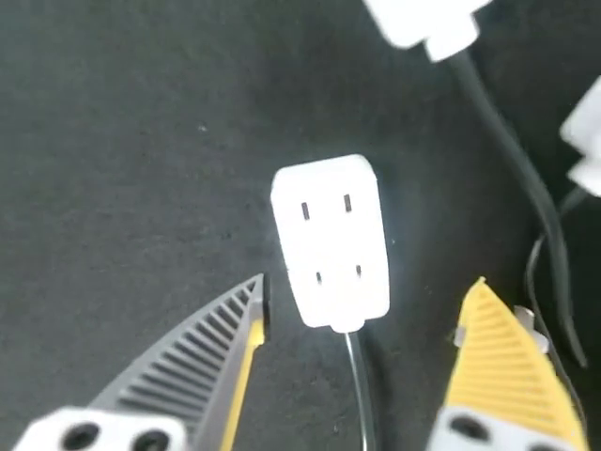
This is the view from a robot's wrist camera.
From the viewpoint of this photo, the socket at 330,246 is 12.8 cm away.
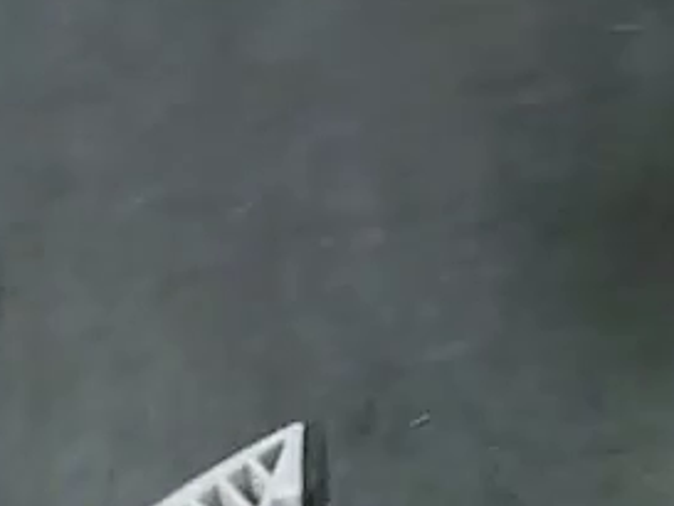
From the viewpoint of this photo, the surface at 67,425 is 19.8 cm away.
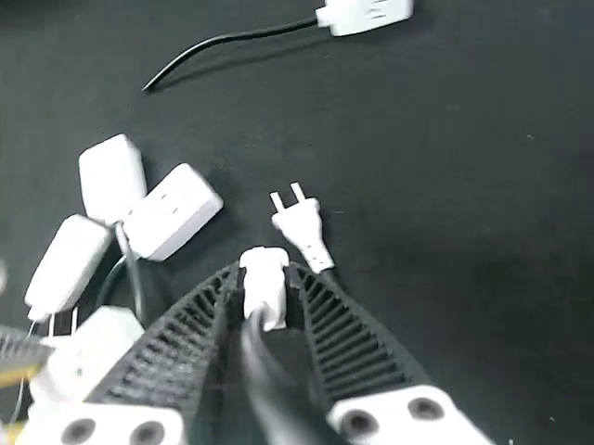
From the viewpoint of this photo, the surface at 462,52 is 24.7 cm away.
